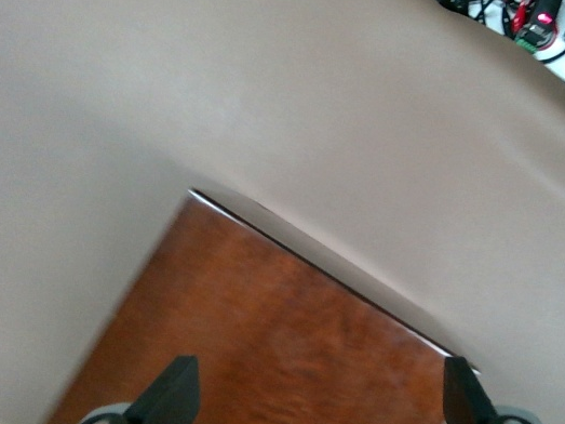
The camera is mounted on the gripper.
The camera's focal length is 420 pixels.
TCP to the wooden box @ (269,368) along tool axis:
0.146 metres
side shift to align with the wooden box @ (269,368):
left: 0.048 metres
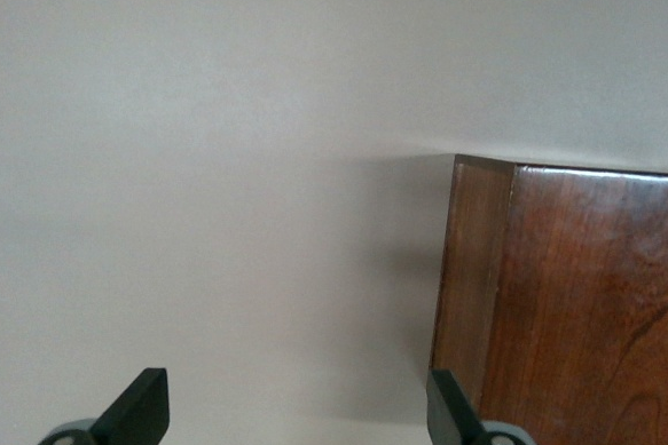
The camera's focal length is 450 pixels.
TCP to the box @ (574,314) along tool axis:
0.235 metres
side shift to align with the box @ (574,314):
right: 0.236 metres
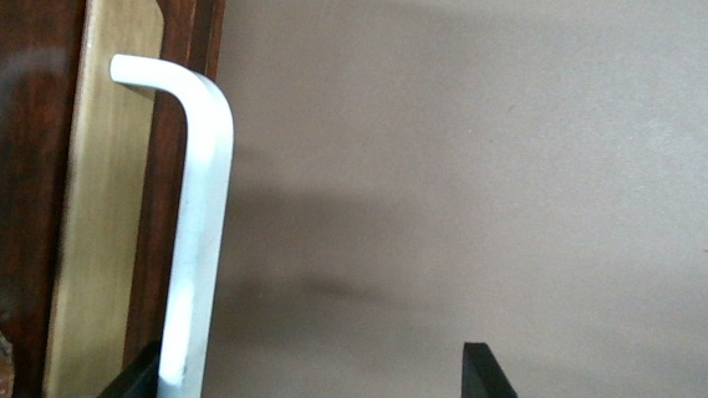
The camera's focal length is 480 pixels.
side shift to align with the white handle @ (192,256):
left: 0.031 metres
